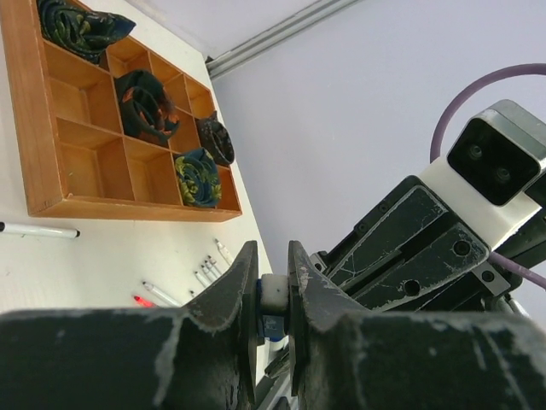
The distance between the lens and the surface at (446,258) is 17.0 centimetres.
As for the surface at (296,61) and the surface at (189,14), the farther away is the surface at (296,61).
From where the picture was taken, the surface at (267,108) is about 82.0 centimetres away.
